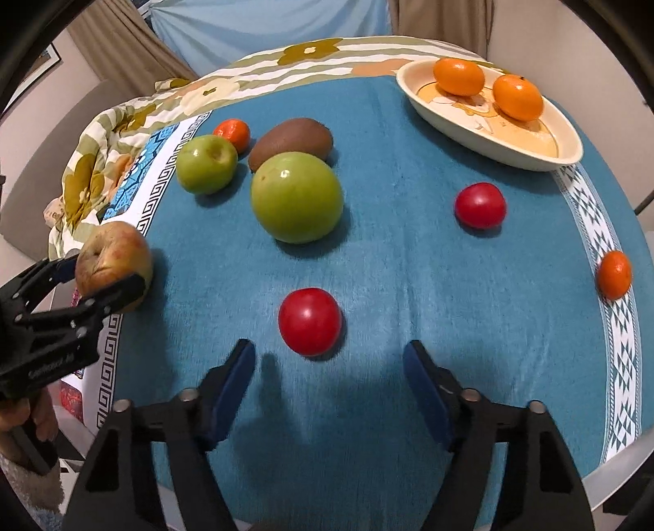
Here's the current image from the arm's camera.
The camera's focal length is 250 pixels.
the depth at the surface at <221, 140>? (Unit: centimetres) ~16.5cm
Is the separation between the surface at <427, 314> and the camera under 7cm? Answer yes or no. No
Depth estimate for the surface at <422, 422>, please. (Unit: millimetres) ~105mm
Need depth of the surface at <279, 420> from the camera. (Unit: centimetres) ~11.8cm
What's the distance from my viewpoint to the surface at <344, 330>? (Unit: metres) ~0.131m
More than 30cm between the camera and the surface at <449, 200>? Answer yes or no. No
